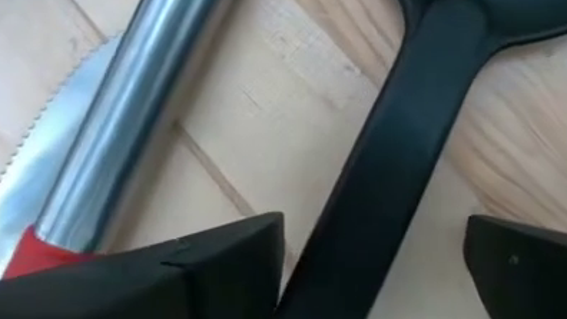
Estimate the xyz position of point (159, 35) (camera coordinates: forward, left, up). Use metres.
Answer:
(0.106, 0.027, 0.028)

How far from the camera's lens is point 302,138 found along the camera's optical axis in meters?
0.107

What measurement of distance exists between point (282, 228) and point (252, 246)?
1.9cm

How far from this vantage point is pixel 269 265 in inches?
3.68

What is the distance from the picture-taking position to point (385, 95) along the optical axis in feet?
0.316

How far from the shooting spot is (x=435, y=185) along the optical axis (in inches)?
3.96

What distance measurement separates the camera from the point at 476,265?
9.4 centimetres

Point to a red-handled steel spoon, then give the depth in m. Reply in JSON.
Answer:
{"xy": [162, 82], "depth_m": 0.109}

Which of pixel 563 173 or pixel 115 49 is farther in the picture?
pixel 115 49

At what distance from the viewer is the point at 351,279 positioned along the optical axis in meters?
0.099

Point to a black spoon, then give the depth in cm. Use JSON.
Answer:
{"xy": [380, 218], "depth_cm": 9.7}

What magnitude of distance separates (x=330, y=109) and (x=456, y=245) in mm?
42

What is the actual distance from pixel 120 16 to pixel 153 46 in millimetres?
17

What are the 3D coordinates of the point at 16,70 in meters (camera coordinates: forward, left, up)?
(0.125, 0.068, 0.023)

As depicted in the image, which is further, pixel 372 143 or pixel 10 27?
pixel 10 27

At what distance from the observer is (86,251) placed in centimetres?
11.7

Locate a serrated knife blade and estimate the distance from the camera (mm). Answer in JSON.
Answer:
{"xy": [26, 182], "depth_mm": 123}

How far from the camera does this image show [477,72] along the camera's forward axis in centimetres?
9.4

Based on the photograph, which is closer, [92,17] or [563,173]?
[563,173]

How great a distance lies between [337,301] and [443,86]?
0.168ft
